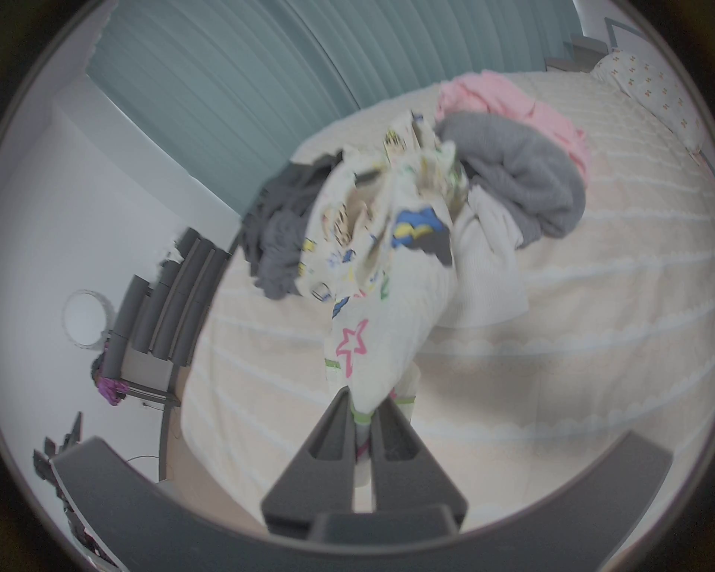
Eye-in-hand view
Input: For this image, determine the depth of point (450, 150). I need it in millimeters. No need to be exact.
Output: Estimated at 164 mm.
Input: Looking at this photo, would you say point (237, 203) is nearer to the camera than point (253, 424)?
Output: no
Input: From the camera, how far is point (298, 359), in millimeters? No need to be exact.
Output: Maybe 261 mm.
